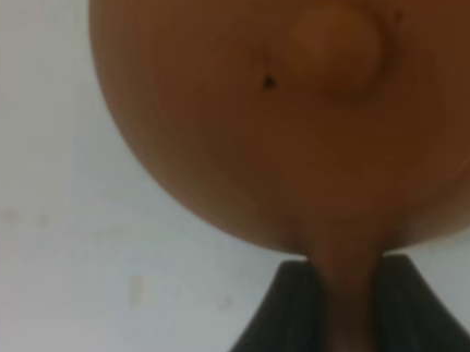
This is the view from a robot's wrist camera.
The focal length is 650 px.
How far is the brown teapot at [337, 53] from where the picture was taken (mm)? No need to be exact.
Answer:
About 143 millimeters.
In the wrist image, what vertical offset does the brown teapot at [337, 53] have from the end effector's pointing axis (mm)? No need to be exact.
Answer:
About 33 millimeters up.
